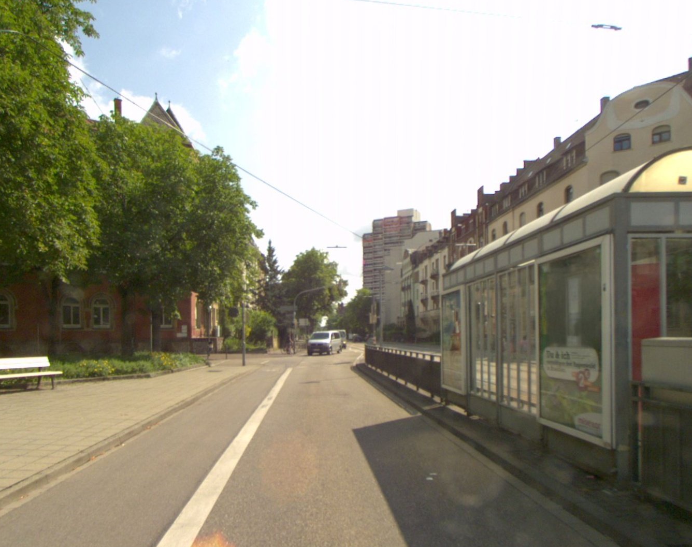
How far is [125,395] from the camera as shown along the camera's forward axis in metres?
11.8

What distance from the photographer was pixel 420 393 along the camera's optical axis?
10977mm

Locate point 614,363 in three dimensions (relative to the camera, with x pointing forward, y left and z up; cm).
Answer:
(410, -224, -78)

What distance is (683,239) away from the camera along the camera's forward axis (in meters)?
4.24

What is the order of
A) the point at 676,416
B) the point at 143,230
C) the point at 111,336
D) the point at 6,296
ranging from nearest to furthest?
the point at 676,416 → the point at 143,230 → the point at 6,296 → the point at 111,336

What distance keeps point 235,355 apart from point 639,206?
3393 cm

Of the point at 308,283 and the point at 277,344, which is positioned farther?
the point at 308,283

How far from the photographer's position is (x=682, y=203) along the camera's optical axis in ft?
14.4

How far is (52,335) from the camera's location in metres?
27.6

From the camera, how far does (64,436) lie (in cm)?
696

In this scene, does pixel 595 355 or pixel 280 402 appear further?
pixel 280 402

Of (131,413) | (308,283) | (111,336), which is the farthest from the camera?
(308,283)

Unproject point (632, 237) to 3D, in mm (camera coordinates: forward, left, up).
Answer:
(4209, -2352, 267)

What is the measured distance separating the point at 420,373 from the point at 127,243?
1259 centimetres

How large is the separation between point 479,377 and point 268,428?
3750mm

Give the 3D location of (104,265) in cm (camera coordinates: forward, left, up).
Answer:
(1735, 919, 26)

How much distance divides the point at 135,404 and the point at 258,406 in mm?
2895

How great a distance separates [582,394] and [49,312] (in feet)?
101

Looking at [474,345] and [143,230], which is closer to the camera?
[474,345]

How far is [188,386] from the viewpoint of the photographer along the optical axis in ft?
46.4

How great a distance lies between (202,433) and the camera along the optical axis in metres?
7.82

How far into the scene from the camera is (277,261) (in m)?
55.8

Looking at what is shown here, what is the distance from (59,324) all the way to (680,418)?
1385 inches
